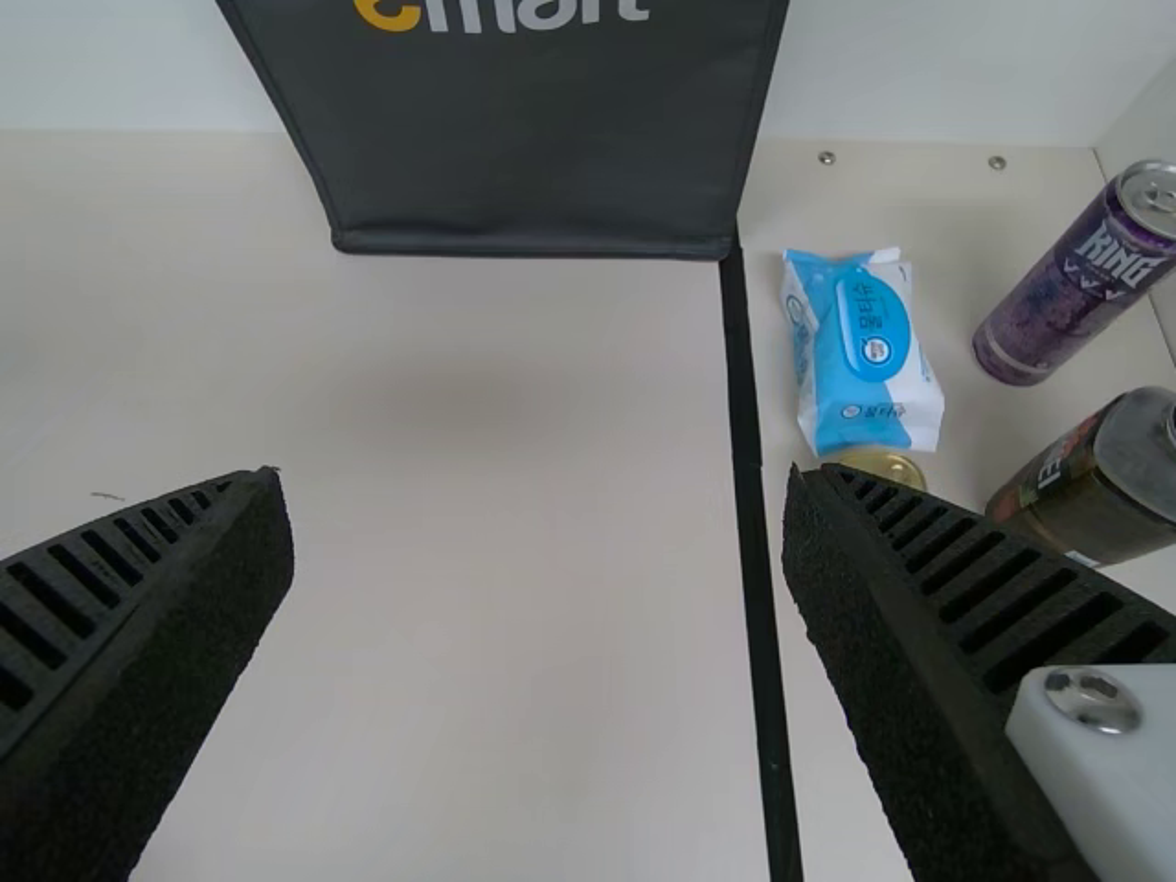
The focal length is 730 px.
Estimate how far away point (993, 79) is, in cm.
54.8
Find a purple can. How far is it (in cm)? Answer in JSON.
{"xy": [1116, 248], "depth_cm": 38.1}
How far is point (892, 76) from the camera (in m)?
0.547
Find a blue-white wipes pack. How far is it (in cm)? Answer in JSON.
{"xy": [871, 394], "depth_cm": 44.5}
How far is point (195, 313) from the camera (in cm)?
51.8
